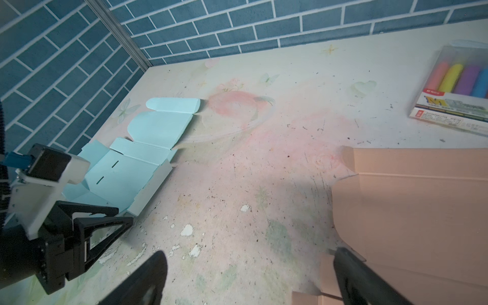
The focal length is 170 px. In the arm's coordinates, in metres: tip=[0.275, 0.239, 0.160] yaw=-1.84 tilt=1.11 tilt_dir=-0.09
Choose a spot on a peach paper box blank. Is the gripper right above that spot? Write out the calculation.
Peach paper box blank: pixel (409, 197)
Where the gripper would land: (287, 274)
Offset right in the image ≈ 0.155 m
Offset up in the image ≈ 0.070 m
Image right, in the arm's axes = (cos(yaw), sin(yaw)) = (cos(-1.84), sin(-1.84)) = (-0.266, -0.964)
Image up, in the arm's axes = (-sin(yaw), cos(yaw)) = (0.964, -0.266)
Move = offset right * image right + offset up * image up = 0.155 * (-0.266, -0.964) + 0.070 * (0.964, -0.266) = (0.026, -0.168) m
Goal = tip + move = (0.275, 0.239) + (0.026, -0.168) = (0.301, 0.071) m
Length of the move = sqrt(0.026^2 + (-0.168)^2) = 0.170 m
Lined up (within 0.02 m)? 0.170 >= 0.02, so no
